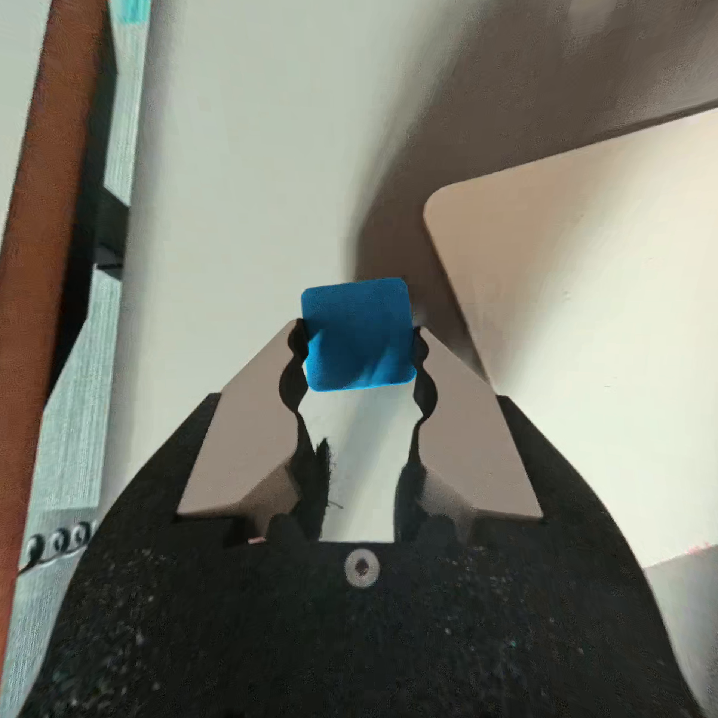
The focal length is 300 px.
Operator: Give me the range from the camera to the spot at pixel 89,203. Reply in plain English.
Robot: 203 millimeters from the camera.
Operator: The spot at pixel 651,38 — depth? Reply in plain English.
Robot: It's roughly 216 millimeters from the lens.
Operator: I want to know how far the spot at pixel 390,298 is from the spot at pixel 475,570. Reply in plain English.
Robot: Around 108 millimeters, point to point.
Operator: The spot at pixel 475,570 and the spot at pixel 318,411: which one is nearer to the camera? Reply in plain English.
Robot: The spot at pixel 475,570 is closest.
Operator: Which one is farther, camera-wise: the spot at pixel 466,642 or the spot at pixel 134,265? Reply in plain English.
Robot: The spot at pixel 134,265 is the more distant one.
